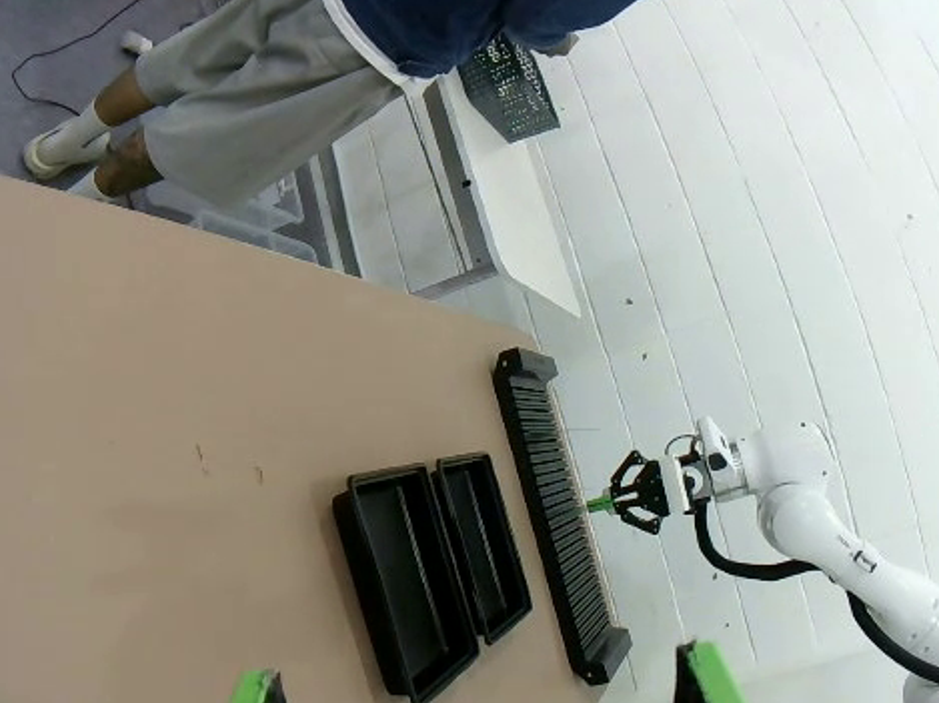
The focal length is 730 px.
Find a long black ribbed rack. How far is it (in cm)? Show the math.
Location: (595, 643)
Edge pixels: (517, 348), (608, 680)
Apparent size = sqrt((608 - 517)**2 + (680 - 348)**2) = 344 px
True size ~ 48.0 cm
Distance = focal length * true size / apparent size = 730 * 48.0 / 344 = 101.9 cm
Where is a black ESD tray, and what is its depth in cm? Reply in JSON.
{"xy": [387, 513], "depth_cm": 63.5}
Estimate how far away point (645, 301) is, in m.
2.06
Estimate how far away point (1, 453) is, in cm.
29.8
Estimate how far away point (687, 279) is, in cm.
200.9
